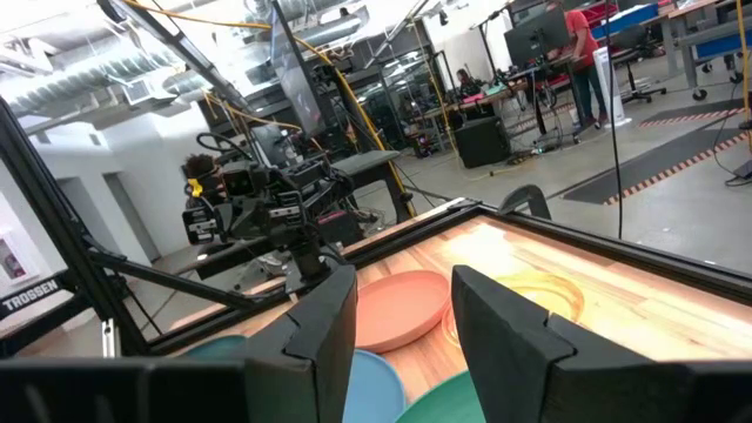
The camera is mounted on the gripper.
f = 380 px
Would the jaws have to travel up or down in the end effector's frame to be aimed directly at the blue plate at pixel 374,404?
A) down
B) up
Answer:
A
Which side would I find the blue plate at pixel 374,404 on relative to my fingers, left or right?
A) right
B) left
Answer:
B
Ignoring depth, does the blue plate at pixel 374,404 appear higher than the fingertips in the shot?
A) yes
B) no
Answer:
B
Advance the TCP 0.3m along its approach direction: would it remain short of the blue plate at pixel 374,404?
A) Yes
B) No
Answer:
B
